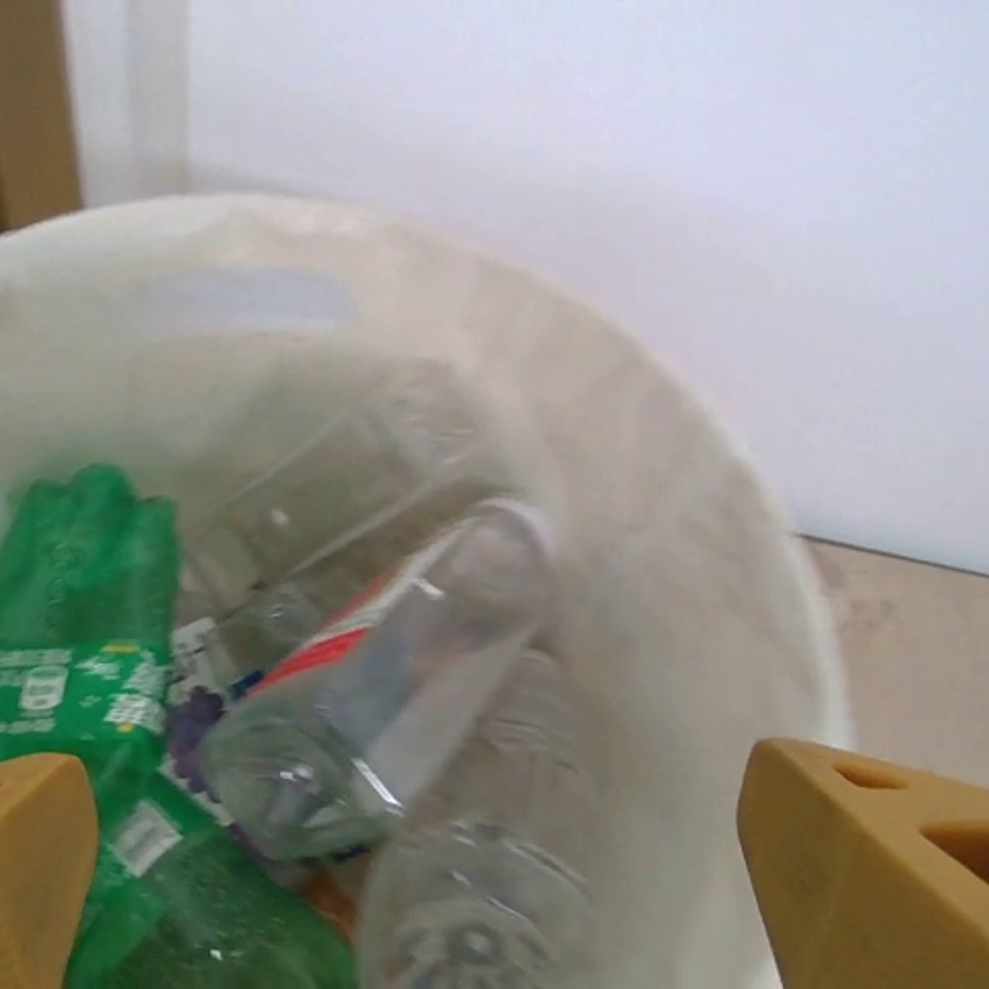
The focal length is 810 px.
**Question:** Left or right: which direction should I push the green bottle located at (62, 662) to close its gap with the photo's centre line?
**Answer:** right

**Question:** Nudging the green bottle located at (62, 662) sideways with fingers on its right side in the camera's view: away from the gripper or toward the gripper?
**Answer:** away from the gripper

